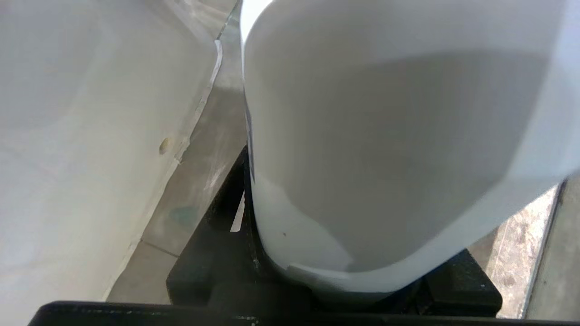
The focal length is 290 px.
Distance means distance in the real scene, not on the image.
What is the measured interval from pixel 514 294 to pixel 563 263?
6.9 centimetres

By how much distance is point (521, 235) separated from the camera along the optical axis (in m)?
0.29

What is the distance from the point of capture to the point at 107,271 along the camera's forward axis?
27.6 cm

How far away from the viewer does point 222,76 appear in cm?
32.5

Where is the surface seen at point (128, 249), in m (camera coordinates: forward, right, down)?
(0.285, -0.160, 0.084)

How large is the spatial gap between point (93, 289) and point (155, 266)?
2.18 inches

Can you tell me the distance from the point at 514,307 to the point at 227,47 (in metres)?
0.40

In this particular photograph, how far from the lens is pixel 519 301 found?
28.1 cm

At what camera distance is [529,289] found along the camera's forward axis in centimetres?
28.5

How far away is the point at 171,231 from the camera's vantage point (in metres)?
0.30

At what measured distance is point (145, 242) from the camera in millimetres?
294

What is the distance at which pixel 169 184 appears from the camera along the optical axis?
0.999 ft

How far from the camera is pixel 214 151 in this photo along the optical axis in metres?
0.31

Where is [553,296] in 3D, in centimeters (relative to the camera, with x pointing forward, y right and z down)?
(28.9, 26.1, 13.2)

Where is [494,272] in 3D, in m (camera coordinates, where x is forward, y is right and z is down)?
(0.290, 0.203, 0.108)
